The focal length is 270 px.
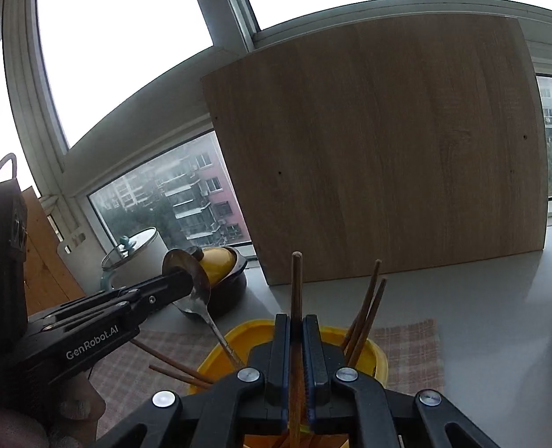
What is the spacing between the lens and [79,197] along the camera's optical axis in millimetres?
720

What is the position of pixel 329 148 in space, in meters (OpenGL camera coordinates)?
(0.080, 0.115, -0.397)

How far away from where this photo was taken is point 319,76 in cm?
35.8

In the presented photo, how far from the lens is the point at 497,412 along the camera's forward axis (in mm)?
161

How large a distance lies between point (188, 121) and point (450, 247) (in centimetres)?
52.3

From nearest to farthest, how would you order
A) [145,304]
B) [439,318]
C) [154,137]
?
[145,304] → [439,318] → [154,137]

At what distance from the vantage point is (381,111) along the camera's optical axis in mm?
350

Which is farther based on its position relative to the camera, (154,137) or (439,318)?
(154,137)

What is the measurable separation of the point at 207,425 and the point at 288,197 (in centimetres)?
40.8

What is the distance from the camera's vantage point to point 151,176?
2.167 feet

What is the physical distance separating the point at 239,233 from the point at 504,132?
1.999 feet

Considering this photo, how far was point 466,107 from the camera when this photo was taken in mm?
301

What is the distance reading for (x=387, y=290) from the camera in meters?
0.404

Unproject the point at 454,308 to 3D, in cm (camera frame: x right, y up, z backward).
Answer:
(25.7, -11.7, -31.6)

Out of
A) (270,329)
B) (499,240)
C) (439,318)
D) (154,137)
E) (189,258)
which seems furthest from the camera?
(154,137)

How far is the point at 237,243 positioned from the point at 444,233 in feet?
1.593

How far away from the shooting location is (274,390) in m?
0.071

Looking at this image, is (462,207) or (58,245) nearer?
(462,207)

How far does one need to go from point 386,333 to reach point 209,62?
1.734ft

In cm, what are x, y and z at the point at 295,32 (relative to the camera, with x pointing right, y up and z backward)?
(2.8, 34.4, -39.5)

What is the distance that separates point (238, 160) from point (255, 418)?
0.425 meters

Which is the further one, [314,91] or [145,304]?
[314,91]

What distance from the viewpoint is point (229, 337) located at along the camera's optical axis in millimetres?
229
